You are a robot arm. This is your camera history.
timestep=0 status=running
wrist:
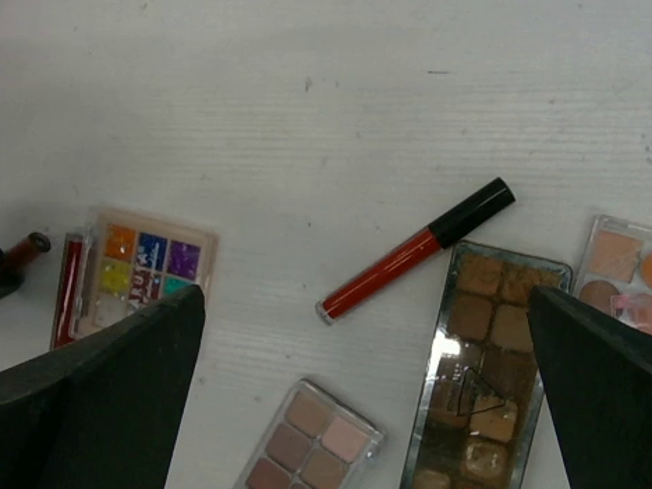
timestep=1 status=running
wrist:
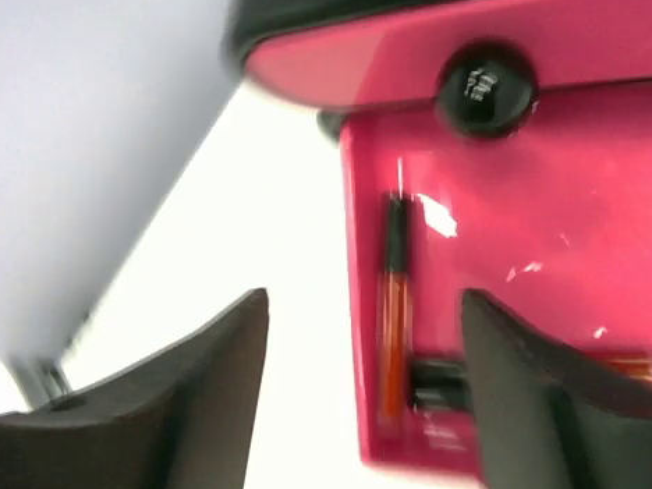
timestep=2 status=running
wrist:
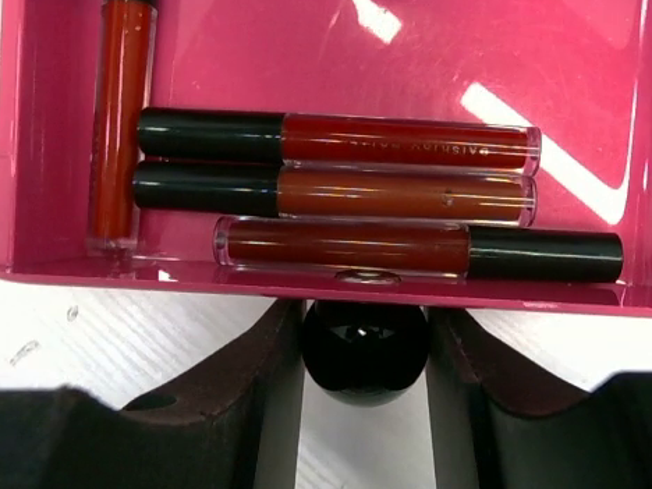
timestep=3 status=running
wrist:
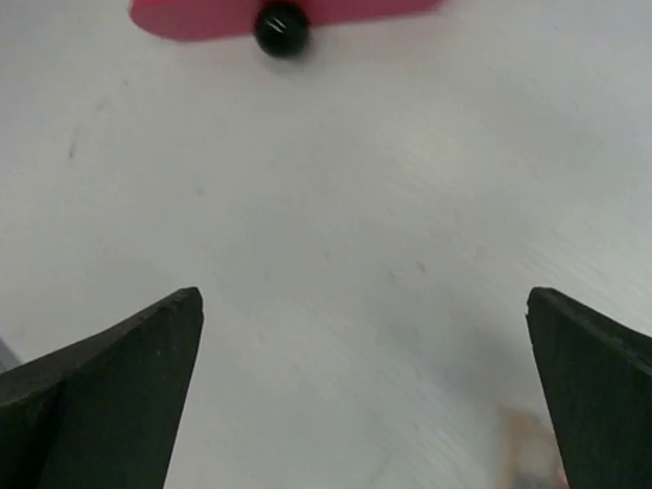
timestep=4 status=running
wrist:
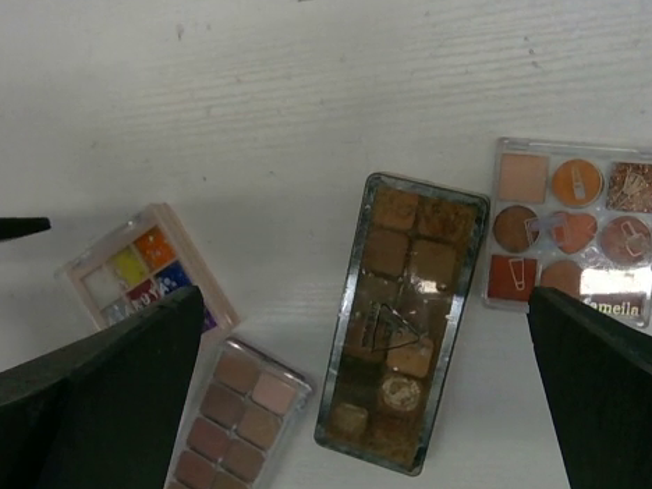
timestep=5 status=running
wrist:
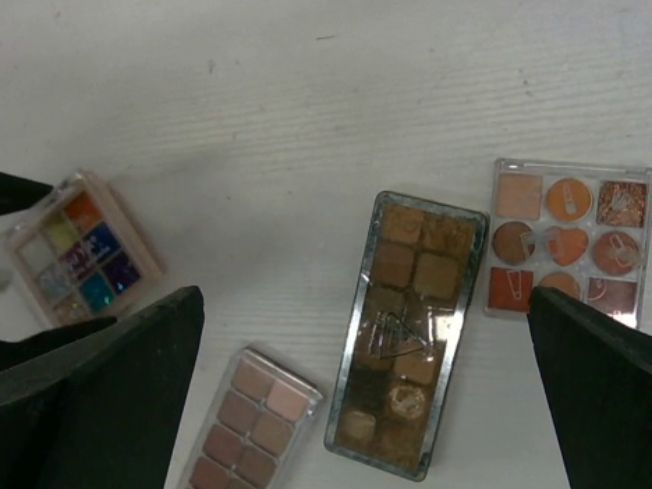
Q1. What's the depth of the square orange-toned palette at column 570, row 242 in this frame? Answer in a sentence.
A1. The estimated depth of the square orange-toned palette at column 570, row 242 from the camera is 0.225 metres.

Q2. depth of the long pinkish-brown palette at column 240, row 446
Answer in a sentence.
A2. The scene depth at the long pinkish-brown palette at column 240, row 446 is 0.292 metres.

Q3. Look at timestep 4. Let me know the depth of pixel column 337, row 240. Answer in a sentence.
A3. Pixel column 337, row 240 sits 0.244 metres from the camera.

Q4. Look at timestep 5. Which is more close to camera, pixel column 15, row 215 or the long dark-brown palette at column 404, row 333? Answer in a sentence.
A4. Comparing pixel column 15, row 215 and the long dark-brown palette at column 404, row 333, the smaller distance from the camera belongs to the long dark-brown palette at column 404, row 333.

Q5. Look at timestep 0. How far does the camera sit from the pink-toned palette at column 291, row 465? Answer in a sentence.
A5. From the lens, the pink-toned palette at column 291, row 465 is about 0.274 metres away.

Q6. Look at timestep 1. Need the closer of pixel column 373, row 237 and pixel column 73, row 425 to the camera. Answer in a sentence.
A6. When pixel column 373, row 237 and pixel column 73, row 425 are compared by distance to the camera, the closer is pixel column 73, row 425.

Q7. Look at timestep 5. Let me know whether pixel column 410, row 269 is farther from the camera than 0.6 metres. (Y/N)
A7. N

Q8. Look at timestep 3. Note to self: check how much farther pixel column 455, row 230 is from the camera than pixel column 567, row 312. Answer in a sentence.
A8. The distance from the camera to pixel column 455, row 230 exceeds that to pixel column 567, row 312 by 0.152 metres.

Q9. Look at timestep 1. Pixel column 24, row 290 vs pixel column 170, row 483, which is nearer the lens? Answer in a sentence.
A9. Between pixel column 24, row 290 and pixel column 170, row 483, the one that comes first in depth is pixel column 170, row 483.

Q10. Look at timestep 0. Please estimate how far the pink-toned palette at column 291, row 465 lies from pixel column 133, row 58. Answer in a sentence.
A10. The pink-toned palette at column 291, row 465 and pixel column 133, row 58 are 0.224 metres apart.

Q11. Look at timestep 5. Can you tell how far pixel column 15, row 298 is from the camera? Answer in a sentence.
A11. The z-distance from the camera to pixel column 15, row 298 is 0.338 metres.

